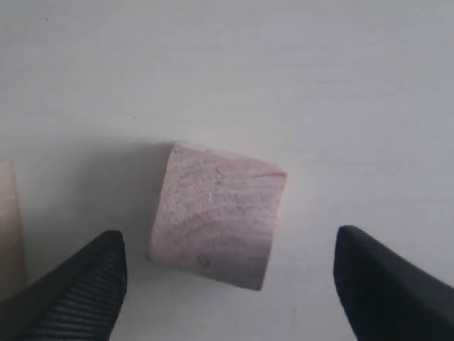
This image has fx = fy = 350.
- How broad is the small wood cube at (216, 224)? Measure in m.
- 0.04 m
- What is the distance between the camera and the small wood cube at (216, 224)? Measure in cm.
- 11 cm
